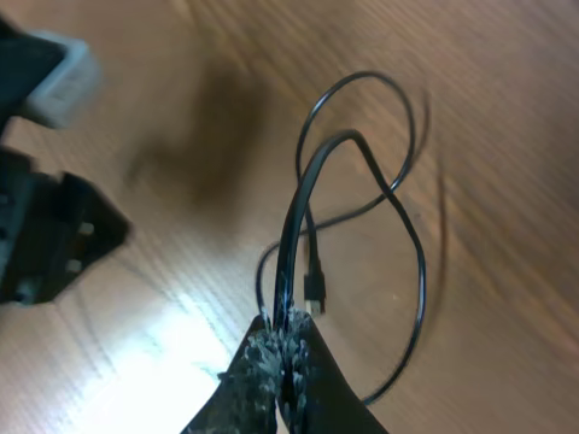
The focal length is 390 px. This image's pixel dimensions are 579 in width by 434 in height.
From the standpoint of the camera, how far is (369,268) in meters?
0.311

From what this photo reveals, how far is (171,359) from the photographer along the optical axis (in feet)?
1.028

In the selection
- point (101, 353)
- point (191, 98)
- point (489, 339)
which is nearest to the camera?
point (489, 339)

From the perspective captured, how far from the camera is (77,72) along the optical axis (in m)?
0.195

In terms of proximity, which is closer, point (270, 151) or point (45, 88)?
point (45, 88)

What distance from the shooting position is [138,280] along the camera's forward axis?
0.327 metres

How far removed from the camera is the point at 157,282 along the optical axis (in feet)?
1.065

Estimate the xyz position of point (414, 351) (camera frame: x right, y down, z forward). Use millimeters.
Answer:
(94, 101, 298)

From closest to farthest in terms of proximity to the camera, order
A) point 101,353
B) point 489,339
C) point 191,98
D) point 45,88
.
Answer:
point 45,88, point 489,339, point 101,353, point 191,98

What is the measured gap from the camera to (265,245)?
0.321m

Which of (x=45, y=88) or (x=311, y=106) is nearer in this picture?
(x=45, y=88)

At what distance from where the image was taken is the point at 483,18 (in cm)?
33.3

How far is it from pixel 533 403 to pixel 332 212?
199mm

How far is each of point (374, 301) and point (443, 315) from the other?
52 mm

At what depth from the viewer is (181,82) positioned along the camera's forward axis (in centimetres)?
35.2

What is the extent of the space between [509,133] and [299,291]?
20.9 cm

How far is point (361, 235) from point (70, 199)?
0.209 m

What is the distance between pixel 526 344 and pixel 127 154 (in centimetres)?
35.7

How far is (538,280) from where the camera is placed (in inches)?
11.73

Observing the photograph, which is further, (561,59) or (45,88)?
(561,59)

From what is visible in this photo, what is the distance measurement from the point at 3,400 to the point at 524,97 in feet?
1.643

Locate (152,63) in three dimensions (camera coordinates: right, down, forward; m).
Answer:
(-0.128, -0.144, 0.359)

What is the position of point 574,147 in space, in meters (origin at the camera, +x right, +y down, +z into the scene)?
(0.221, -0.054, 0.310)
